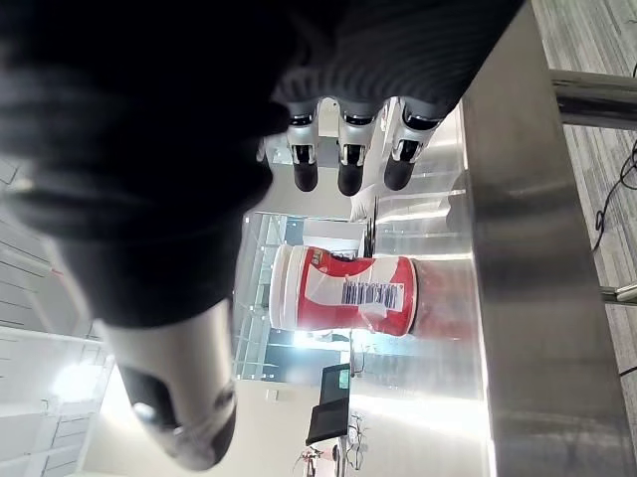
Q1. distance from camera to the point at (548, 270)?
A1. 0.102 meters.

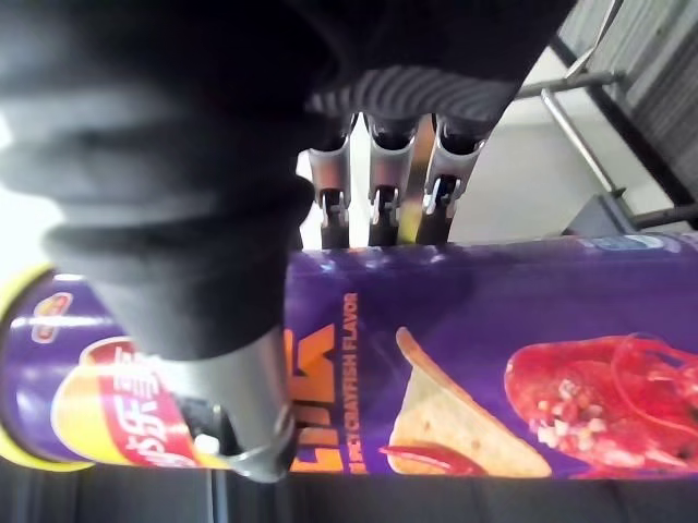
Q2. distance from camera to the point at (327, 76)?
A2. 0.050 meters.

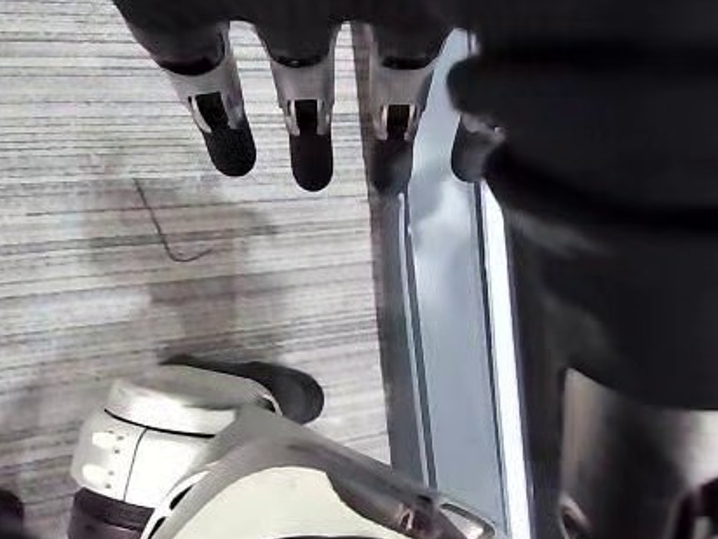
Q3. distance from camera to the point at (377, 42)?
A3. 0.135 meters.

